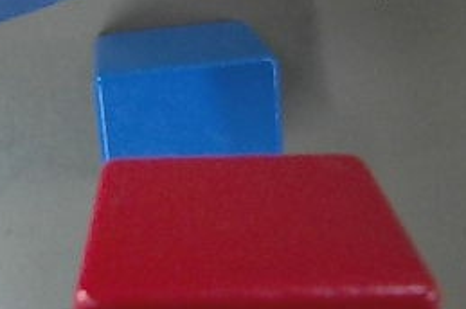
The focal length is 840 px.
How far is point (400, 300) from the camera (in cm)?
11.3
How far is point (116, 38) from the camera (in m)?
0.261
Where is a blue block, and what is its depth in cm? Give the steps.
Pixel: (182, 90)
Opposite edges: (94, 93), (277, 86)
Size in pixels = √((277 − 94)² + (93 − 86)²) = 183 px
True size ≈ 4.9 cm
Depth = focal length × true size / size in pixels = 840 × 4.9 / 183 = 22.5 cm
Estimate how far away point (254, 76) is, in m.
0.222
